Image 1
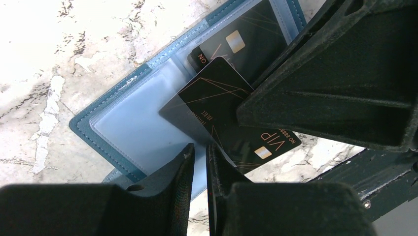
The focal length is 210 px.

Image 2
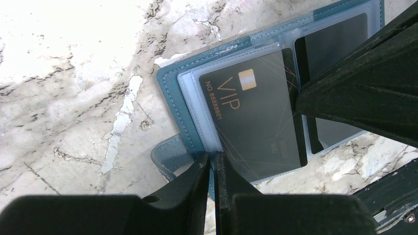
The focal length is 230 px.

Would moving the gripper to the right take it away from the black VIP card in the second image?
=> Nope.
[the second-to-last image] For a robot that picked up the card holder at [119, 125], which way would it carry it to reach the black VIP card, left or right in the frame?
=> Right.
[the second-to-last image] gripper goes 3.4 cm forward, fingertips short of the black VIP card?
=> Nope.
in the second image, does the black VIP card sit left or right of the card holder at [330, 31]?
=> Left.
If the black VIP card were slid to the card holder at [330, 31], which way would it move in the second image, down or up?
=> Up.
